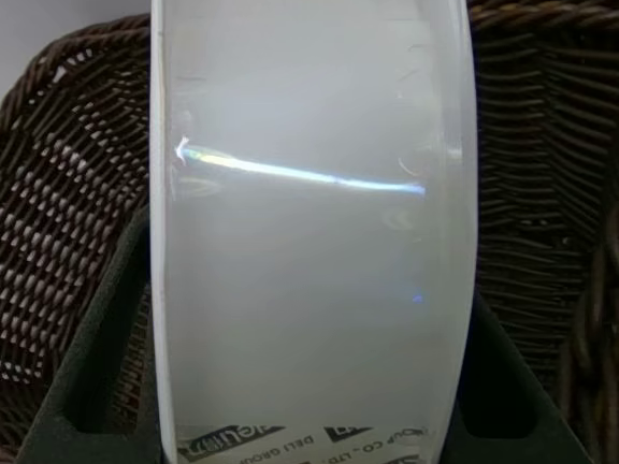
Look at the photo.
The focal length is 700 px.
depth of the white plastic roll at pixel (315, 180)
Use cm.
6.8 cm

